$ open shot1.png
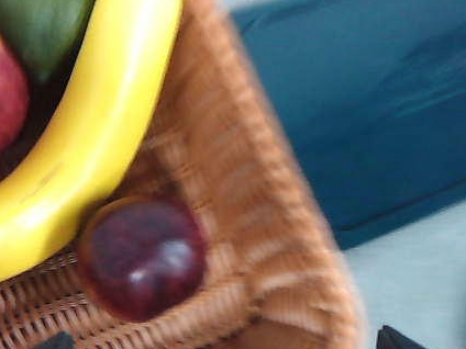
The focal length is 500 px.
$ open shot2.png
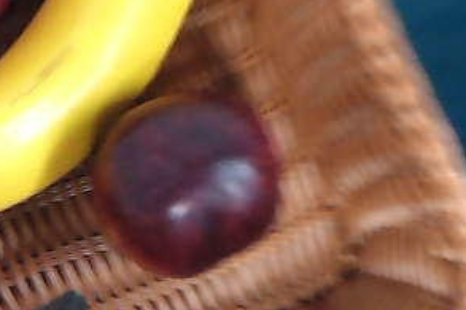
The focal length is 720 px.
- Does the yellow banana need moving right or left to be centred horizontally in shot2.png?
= right
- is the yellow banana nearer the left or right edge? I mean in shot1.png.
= left
